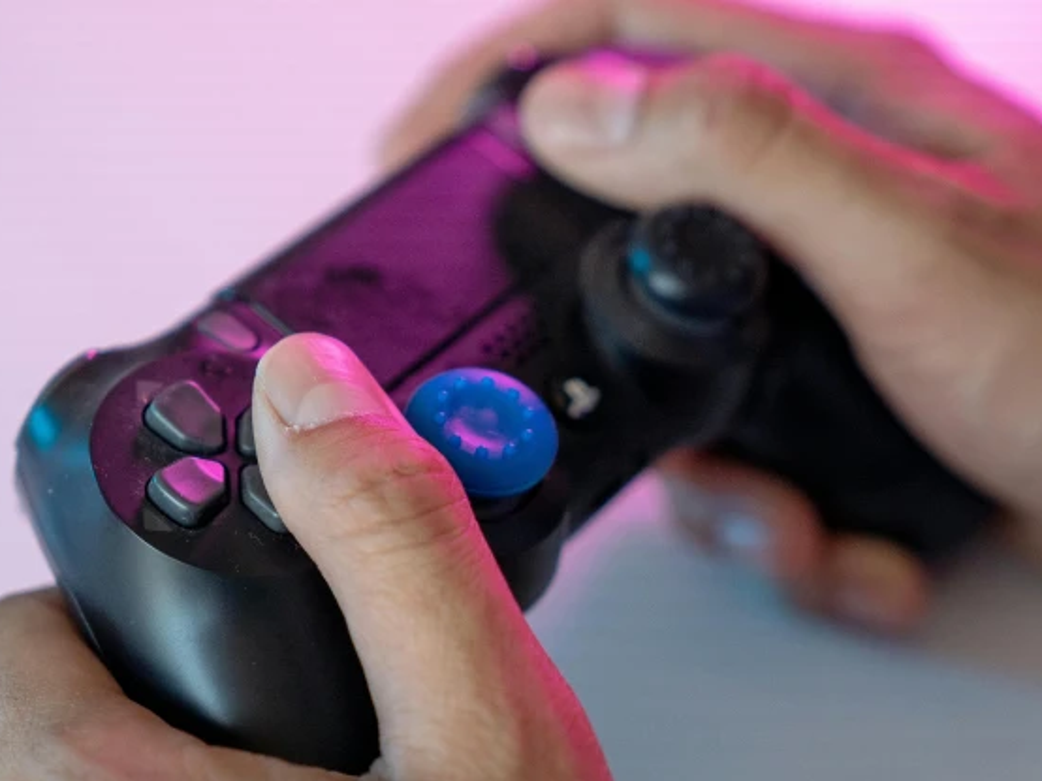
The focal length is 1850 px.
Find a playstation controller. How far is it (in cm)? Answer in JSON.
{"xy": [484, 386], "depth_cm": 27.6}
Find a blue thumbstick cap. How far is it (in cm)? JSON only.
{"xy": [486, 430], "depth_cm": 27.3}
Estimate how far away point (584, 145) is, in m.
0.320
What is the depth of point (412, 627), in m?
0.245
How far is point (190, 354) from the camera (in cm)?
28.4
